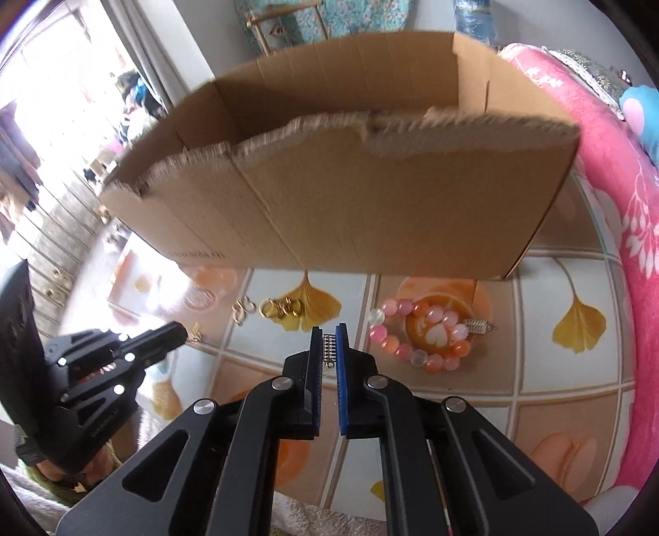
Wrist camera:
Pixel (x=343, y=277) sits 17 centimetres from the camera.
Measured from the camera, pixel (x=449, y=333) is 14 centimetres away.
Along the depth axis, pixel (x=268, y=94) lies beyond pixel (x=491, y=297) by 12 centimetres.
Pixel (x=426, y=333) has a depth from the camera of 14 centimetres.
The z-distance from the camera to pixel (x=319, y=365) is 9 centimetres.
